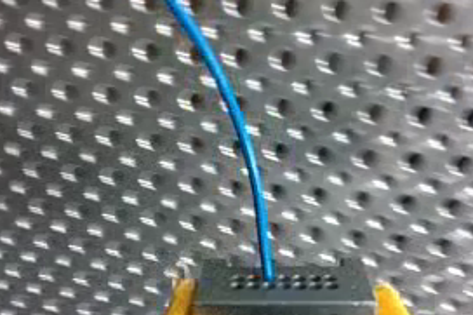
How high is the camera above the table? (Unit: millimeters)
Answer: The camera is at 227 mm.
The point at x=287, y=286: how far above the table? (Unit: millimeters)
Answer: Its height is 112 mm.
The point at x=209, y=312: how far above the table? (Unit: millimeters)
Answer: It's 123 mm up.
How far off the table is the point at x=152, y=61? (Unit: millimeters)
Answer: It's 0 mm up.
